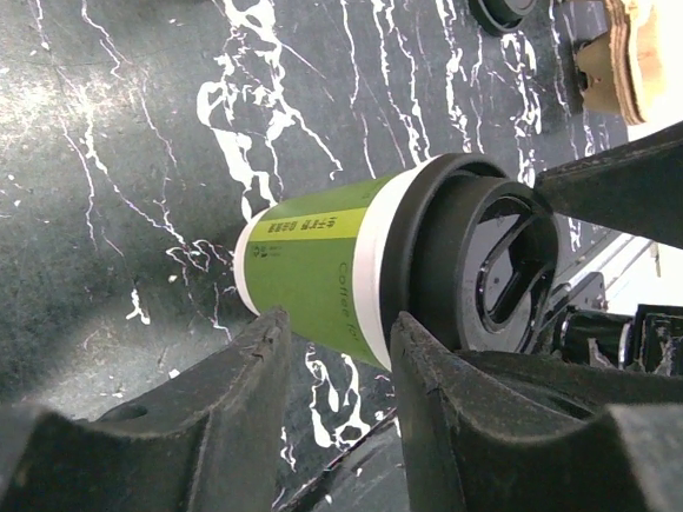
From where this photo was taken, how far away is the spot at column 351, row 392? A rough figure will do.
30 cm

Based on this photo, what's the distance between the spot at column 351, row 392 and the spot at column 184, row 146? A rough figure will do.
17 cm

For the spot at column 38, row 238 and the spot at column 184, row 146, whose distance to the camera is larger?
the spot at column 184, row 146

